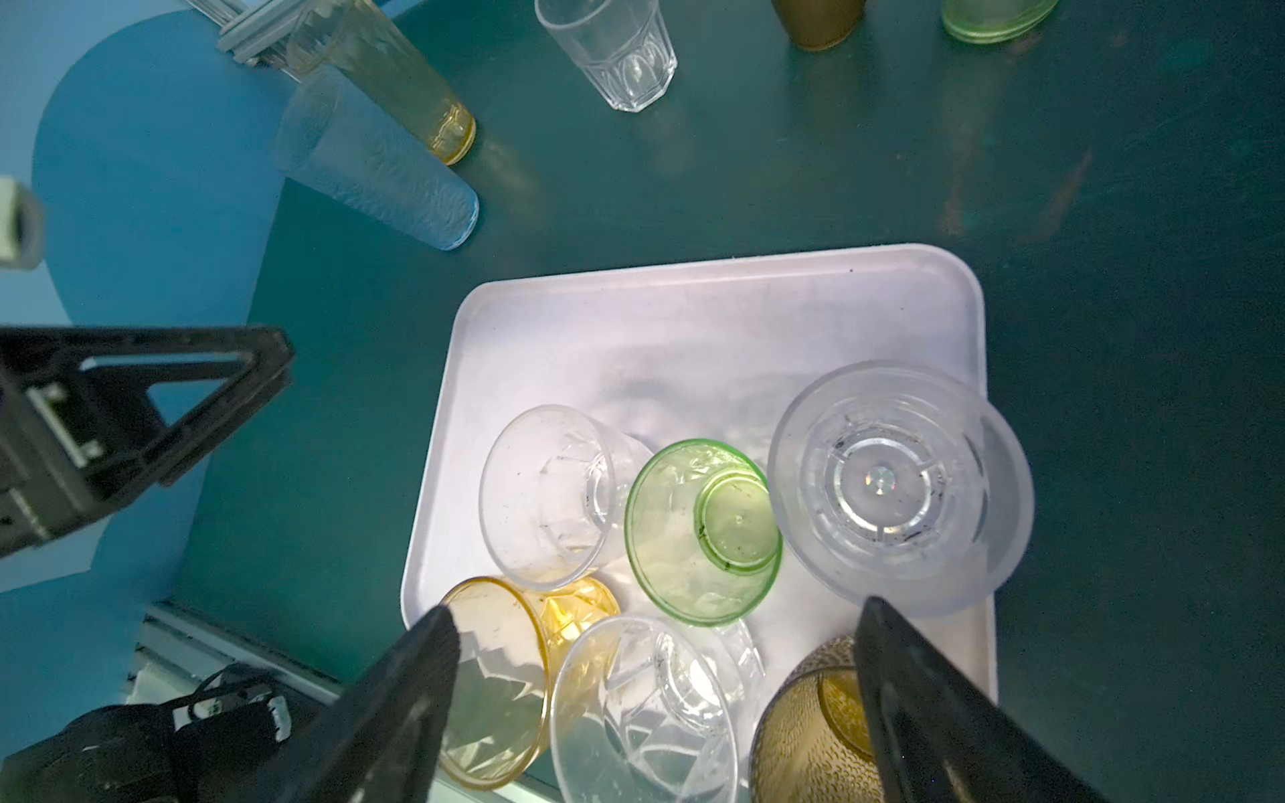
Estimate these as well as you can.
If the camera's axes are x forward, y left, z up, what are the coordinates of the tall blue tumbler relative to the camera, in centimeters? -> 32.5, 22.1, 15.0
